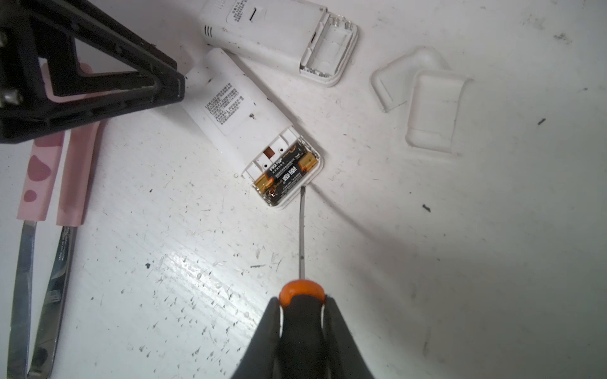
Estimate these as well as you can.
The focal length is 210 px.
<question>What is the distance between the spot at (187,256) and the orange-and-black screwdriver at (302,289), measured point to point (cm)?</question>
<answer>about 11.7 cm</answer>
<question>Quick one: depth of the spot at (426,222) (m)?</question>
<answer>about 0.147 m</answer>
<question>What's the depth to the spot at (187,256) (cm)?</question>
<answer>about 16.3 cm</answer>
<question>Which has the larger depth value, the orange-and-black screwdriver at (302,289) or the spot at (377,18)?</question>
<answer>the spot at (377,18)</answer>
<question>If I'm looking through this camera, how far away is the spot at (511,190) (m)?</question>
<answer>about 0.145 m</answer>
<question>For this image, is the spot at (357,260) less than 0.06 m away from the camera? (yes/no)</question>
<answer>no</answer>
